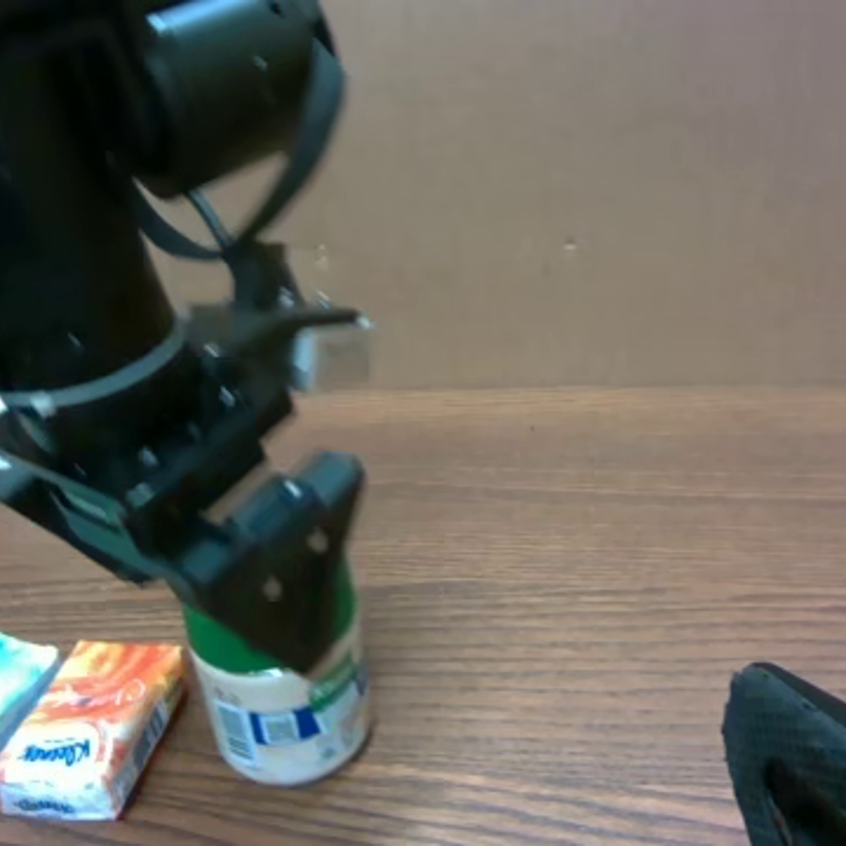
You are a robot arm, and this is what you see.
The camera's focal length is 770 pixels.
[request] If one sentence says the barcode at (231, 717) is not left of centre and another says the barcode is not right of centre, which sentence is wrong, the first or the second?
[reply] The first.
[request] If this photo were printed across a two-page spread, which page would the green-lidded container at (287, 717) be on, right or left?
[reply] Left.
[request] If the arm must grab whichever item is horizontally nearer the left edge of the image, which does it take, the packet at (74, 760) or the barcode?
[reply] The packet.
